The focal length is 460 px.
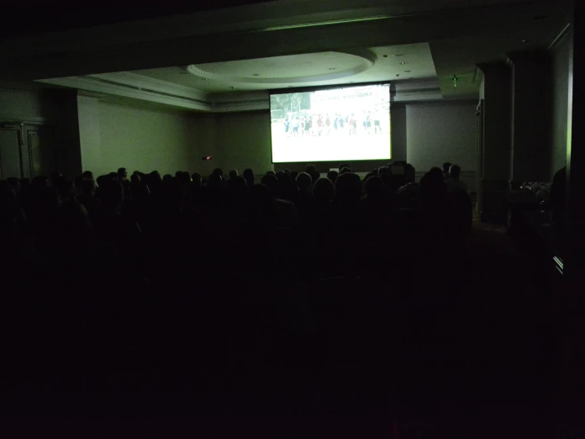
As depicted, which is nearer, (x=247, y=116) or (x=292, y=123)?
(x=292, y=123)

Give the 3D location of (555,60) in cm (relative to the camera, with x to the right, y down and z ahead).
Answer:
(383, -232, 664)

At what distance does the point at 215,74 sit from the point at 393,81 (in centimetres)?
469

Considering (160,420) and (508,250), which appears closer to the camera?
(160,420)

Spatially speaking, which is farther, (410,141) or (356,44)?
(410,141)

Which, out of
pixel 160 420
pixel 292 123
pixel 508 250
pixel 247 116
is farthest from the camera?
pixel 247 116

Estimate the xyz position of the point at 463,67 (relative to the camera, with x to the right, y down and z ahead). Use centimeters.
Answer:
(310, -275, 831)

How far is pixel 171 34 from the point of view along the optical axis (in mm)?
5800

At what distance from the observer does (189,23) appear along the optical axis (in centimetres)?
531

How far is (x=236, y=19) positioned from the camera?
5.21 metres

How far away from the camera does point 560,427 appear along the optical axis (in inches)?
60.1

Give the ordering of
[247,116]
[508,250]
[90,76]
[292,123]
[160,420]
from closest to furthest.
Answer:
[160,420]
[508,250]
[90,76]
[292,123]
[247,116]

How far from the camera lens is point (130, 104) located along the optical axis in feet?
40.9

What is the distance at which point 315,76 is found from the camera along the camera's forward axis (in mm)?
11784

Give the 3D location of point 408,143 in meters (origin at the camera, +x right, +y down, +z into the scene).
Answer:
(3.39, -2.23, 13.49)

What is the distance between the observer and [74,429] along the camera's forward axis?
7.47ft

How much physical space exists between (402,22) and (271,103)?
7.58 meters

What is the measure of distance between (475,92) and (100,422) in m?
11.5

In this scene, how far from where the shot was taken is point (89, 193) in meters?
5.17

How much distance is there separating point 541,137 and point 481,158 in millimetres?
1989

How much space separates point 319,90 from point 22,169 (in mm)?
7204

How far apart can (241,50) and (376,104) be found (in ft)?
19.2

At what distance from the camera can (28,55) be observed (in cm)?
668
